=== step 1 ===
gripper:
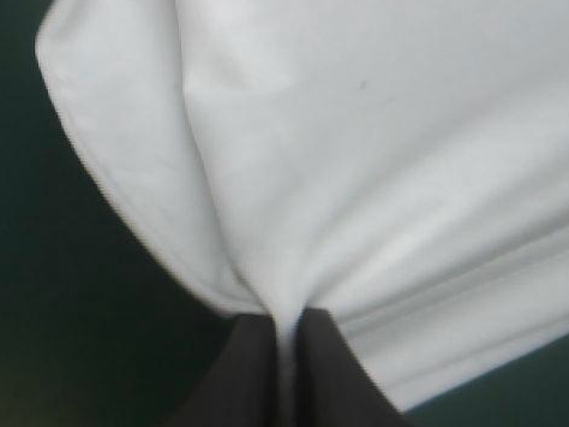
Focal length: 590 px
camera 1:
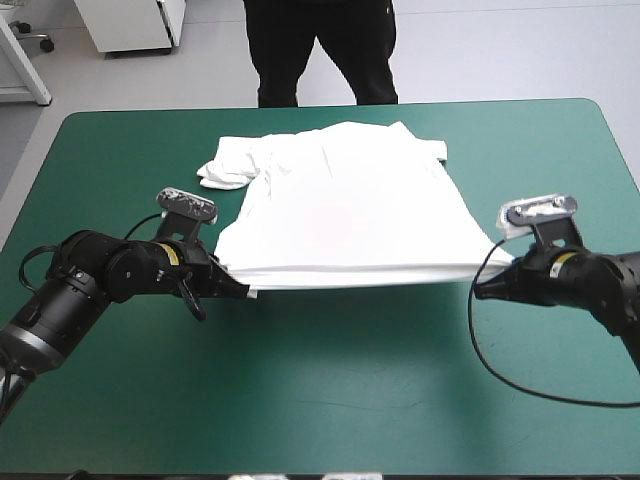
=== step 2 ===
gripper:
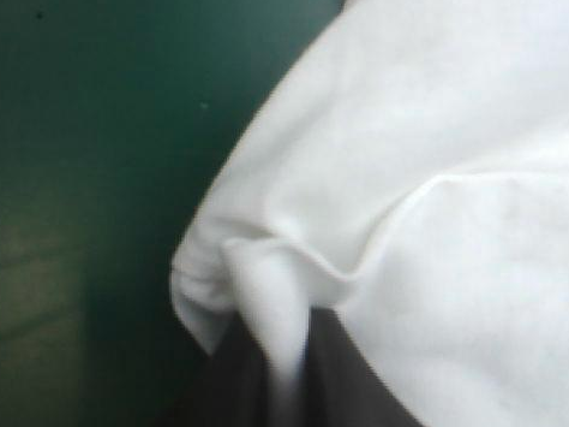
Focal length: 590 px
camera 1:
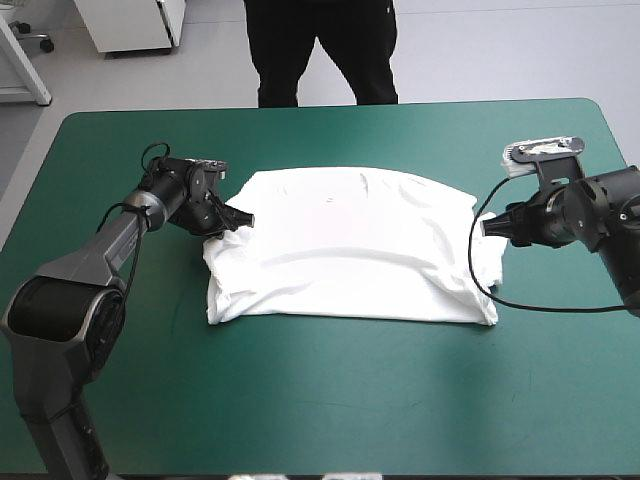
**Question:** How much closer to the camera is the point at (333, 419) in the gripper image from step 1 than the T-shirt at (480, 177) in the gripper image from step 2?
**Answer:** 5.7 centimeters.

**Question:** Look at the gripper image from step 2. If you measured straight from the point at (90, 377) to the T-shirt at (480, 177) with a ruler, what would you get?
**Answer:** 9.6 centimeters.

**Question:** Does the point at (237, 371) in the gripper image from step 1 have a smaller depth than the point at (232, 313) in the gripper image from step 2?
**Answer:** Yes.

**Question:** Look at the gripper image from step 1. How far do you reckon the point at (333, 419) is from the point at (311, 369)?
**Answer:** 1.5 centimeters.

